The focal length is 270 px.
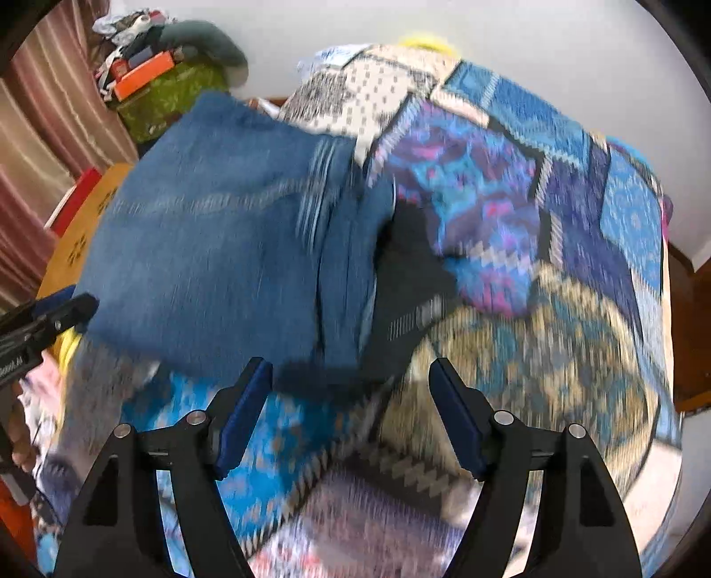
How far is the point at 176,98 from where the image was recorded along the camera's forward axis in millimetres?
766

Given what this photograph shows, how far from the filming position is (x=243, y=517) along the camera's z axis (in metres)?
0.116

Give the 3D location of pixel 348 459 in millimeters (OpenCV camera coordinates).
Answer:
(1, 94, 137)

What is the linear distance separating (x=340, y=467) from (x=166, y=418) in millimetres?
137

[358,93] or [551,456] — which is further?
[358,93]

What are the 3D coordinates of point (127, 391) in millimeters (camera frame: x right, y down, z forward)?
(-184, 82, 164)

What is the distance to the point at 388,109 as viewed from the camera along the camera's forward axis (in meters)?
0.249

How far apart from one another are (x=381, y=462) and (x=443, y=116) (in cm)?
31.8

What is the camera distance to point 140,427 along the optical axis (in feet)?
0.500

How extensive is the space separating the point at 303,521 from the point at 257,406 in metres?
0.084

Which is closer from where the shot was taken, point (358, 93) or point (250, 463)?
point (250, 463)

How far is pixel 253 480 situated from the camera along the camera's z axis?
0.441ft

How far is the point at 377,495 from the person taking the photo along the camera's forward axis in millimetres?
114

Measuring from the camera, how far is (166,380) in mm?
174

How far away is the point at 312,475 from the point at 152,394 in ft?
0.465

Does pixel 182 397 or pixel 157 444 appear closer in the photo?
pixel 157 444

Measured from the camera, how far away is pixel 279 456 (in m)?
0.145
